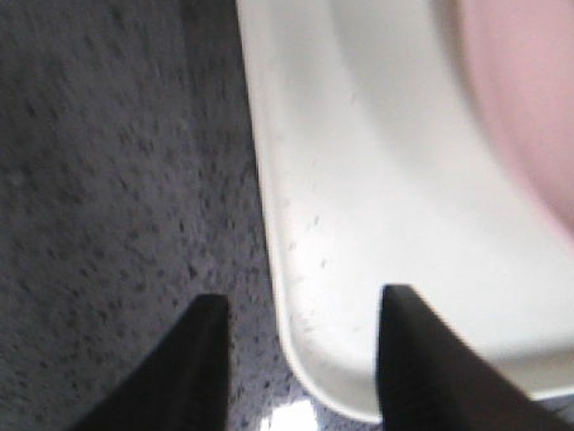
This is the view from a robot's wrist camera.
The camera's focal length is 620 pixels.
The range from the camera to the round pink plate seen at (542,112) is 195 millimetres.
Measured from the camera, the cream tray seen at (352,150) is 201 millimetres away.
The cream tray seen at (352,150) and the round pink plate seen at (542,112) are 61 millimetres apart.
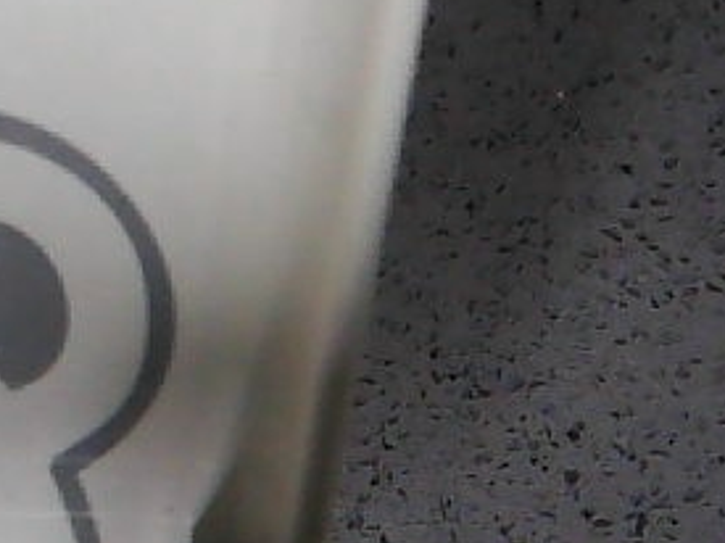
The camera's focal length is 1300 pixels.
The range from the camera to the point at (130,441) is 128 millimetres.
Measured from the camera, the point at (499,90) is 258 millimetres away.
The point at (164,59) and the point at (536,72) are 147 millimetres apart.
